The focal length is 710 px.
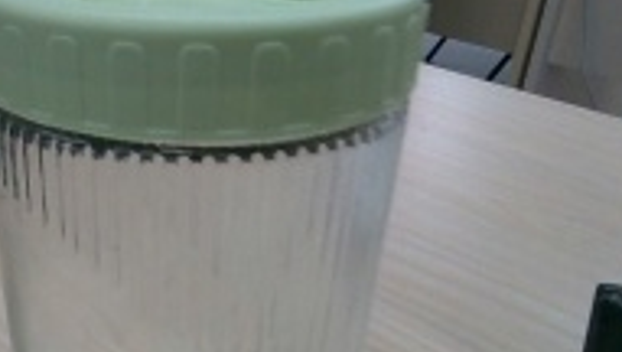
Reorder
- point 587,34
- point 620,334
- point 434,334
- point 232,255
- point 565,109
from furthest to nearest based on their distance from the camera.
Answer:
1. point 587,34
2. point 565,109
3. point 434,334
4. point 232,255
5. point 620,334

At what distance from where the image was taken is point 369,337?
0.858 feet

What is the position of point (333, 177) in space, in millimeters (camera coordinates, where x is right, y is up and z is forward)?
(3, 0, 116)

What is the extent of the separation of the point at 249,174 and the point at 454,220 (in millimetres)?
252

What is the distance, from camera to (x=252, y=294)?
0.385 feet

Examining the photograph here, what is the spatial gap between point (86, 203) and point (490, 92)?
43.7 cm

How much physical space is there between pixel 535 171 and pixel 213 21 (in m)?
0.334

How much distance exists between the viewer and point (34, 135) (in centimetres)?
10.4

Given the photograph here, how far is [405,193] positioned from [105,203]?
0.894 ft

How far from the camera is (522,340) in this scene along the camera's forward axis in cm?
27.1

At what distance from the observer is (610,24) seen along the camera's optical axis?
5.306 ft

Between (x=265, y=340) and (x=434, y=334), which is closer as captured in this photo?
(x=265, y=340)

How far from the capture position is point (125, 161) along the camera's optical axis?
10.3 centimetres

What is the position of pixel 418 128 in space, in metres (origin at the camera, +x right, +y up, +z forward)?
(0.060, 0.027, 0.444)

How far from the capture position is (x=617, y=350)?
0.295 ft

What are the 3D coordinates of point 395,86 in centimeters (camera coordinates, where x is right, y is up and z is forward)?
(1.3, 1.4, 11.9)

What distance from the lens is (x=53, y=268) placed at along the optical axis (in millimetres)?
114

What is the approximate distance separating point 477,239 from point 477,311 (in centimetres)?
5.6

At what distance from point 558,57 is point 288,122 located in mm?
1692

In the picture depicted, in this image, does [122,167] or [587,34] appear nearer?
[122,167]

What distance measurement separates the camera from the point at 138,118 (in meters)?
0.100

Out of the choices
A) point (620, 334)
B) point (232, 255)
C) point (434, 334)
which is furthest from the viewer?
point (434, 334)

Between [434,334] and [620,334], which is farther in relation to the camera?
[434,334]
